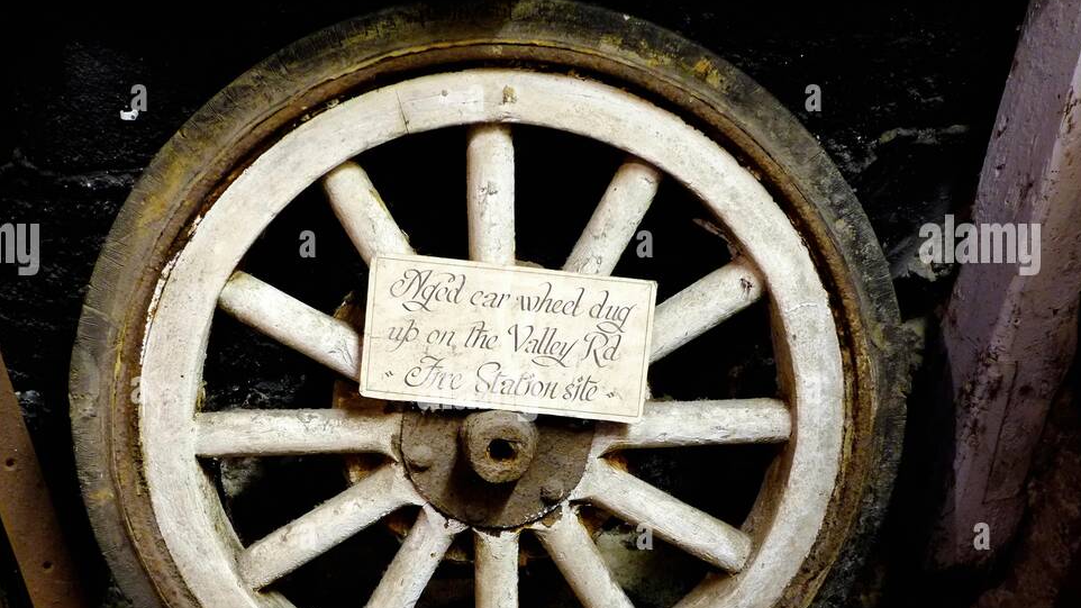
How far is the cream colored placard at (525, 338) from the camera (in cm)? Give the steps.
Endpoints: (364, 320), (652, 349)
True size ≈ 35.0 cm
Size in the image = √((652 − 364)² + (349 − 320)²) = 289 px
Focal length ≈ 1100 px
Depth = focal length × true size ÷ size in the image = 1100 × 35.0 ÷ 289 = 133.2 cm
